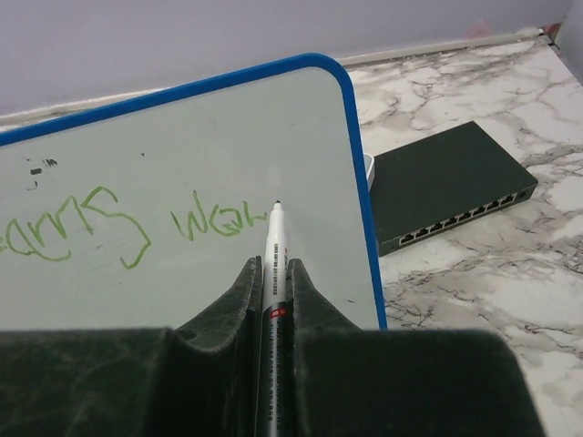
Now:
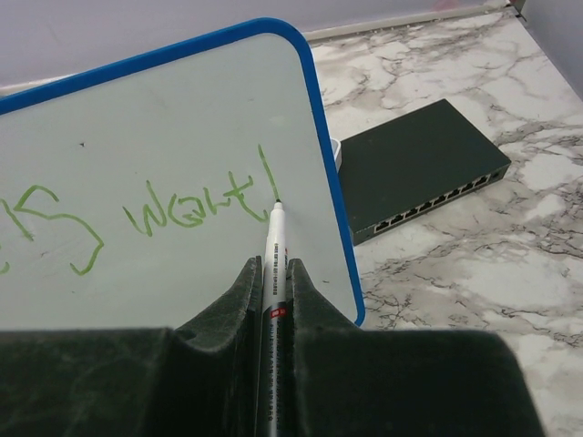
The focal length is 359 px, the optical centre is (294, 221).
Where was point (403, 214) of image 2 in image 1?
[428, 228]
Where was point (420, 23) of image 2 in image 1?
[452, 50]
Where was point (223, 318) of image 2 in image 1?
on the gripper
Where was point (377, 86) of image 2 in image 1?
[408, 108]
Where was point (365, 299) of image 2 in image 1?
[388, 307]
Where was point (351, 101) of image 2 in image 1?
[381, 122]
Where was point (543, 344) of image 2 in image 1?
[567, 362]
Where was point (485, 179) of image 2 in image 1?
[511, 198]
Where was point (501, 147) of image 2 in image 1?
[529, 168]
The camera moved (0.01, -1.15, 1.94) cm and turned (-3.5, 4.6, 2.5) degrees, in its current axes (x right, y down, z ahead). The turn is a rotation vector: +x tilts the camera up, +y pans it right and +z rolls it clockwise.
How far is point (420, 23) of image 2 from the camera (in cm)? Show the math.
Same point in image 1: (452, 50)
Lens distortion: small
Without the rotation = (452, 50) rotated by (3.5, -4.6, -2.5) degrees = (415, 22)
Parallax in x = 415 − 420 = -5 px, too small to triangulate
Depth ≈ 50.6 cm
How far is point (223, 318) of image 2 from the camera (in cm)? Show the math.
Same point in image 1: it moves with the camera, so can't triangulate
Depth ≈ 8.7 cm
